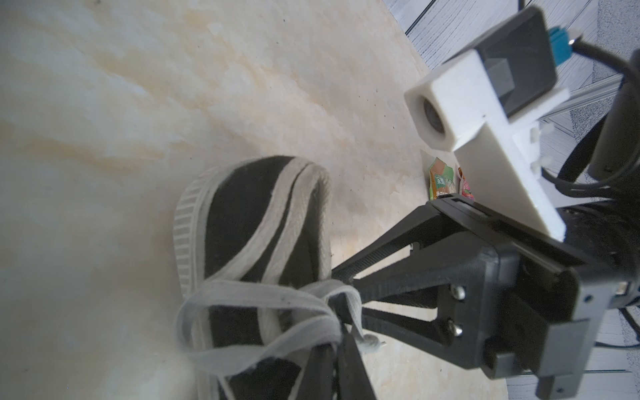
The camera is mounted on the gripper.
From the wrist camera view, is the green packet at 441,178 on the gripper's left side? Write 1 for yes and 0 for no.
0

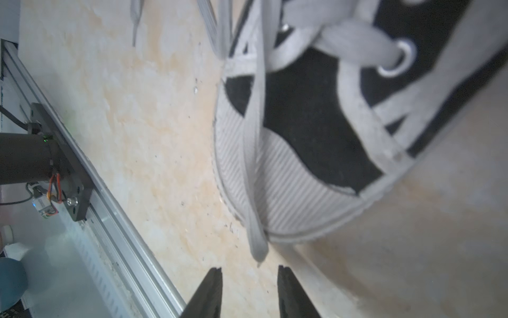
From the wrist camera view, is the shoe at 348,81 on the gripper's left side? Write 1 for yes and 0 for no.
0

